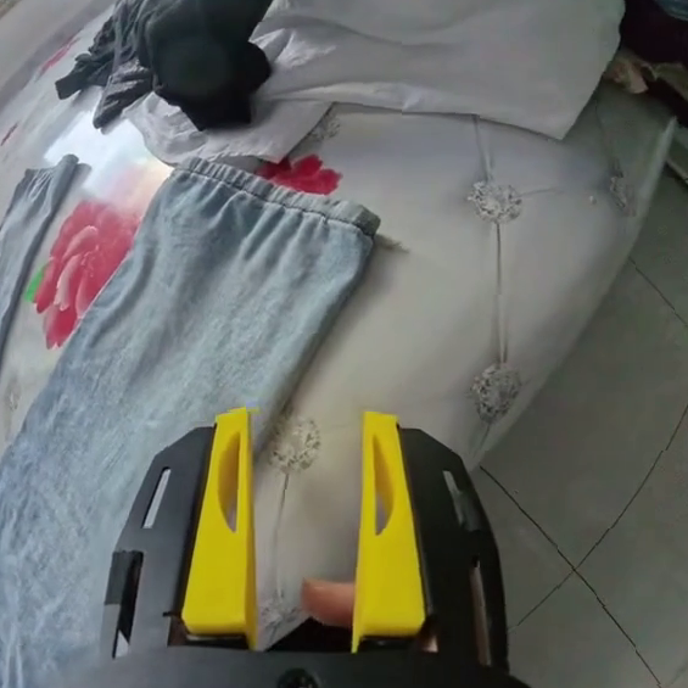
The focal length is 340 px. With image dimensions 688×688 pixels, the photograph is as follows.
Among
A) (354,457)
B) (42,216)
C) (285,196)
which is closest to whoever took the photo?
(354,457)

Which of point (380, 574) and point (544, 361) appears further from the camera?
point (544, 361)

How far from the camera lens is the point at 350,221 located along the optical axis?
9.97 inches

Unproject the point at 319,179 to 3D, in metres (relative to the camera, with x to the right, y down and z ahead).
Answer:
(-0.016, -0.141, 0.283)

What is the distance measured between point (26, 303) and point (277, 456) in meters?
0.44

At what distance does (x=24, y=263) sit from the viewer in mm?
372

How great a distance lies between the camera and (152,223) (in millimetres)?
295

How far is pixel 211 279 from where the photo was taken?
27.0cm

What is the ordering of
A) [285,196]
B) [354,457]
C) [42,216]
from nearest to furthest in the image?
[354,457] < [285,196] < [42,216]

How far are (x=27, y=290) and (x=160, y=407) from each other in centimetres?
34.8

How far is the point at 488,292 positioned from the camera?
0.749ft

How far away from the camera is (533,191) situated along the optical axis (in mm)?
241

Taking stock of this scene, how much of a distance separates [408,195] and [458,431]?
0.18 m

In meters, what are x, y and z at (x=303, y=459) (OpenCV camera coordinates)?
(-0.026, 0.076, 0.217)

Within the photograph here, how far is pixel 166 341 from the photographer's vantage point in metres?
0.27

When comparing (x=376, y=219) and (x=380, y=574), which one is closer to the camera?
(x=380, y=574)

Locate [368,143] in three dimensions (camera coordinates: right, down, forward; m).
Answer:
(0.027, -0.178, 0.285)

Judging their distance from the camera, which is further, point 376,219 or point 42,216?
point 42,216

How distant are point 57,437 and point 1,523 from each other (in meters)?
0.18

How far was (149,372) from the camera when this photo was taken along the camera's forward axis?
0.26m

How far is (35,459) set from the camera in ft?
0.85

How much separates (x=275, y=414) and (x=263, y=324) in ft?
0.22

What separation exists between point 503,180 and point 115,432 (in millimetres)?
385
